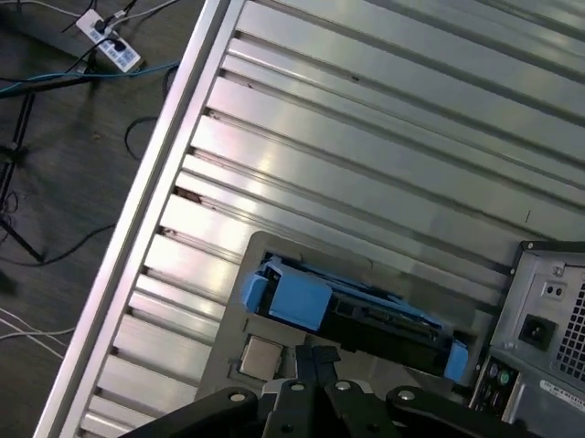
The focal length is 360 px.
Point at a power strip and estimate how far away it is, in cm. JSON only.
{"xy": [126, 59], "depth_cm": 117.5}
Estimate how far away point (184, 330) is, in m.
0.336
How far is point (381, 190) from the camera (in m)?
0.341
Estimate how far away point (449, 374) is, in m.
0.173
